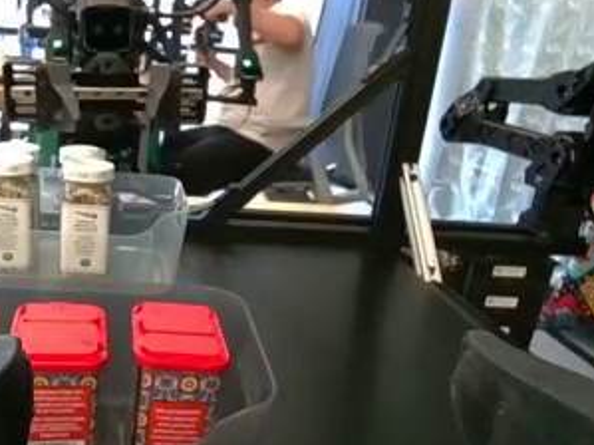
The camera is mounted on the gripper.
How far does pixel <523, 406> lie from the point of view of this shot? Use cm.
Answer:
Approximately 9 cm.
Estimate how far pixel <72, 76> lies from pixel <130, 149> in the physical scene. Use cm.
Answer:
Approximately 8 cm.
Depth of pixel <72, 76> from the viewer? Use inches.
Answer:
Approximately 20 in.
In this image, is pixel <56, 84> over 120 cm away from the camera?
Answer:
No.
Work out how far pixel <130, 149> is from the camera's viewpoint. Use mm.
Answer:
Approximately 546 mm.
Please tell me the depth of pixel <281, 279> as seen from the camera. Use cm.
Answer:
Approximately 53 cm.
